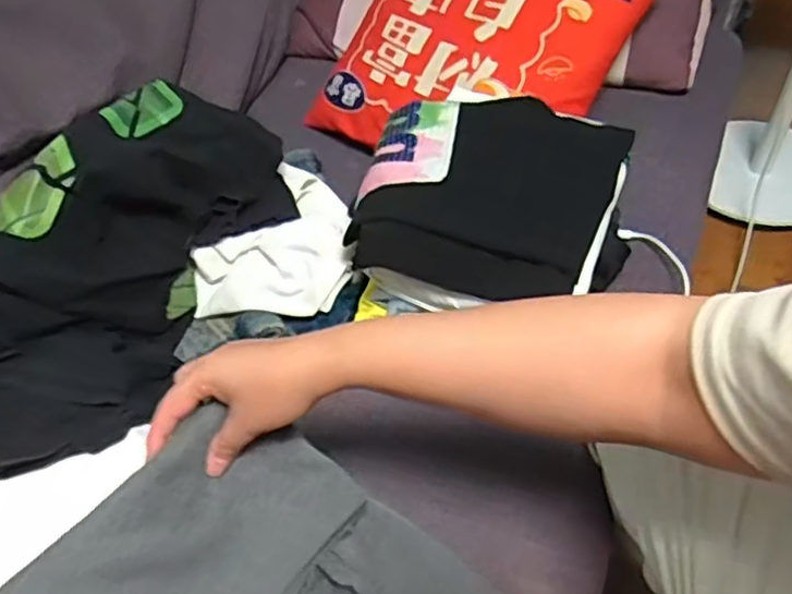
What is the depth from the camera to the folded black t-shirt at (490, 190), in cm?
69.8
